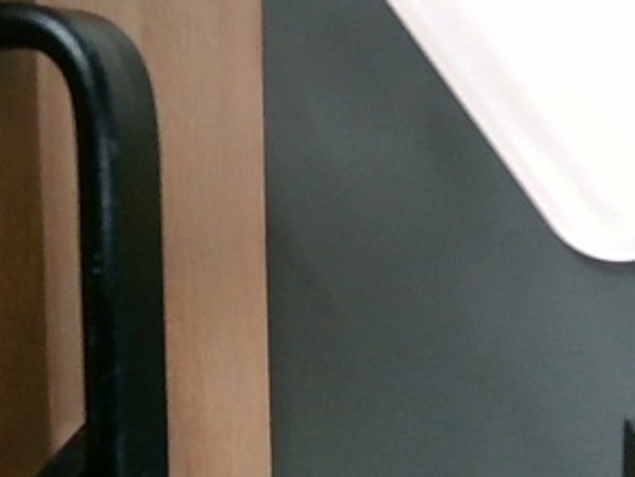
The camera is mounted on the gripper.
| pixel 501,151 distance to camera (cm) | 37 |
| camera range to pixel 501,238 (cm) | 38 |
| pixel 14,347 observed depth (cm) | 15 |
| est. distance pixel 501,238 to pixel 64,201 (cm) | 25 |
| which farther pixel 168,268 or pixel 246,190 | pixel 246,190 |
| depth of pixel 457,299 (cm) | 40 |
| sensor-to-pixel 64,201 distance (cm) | 17 |
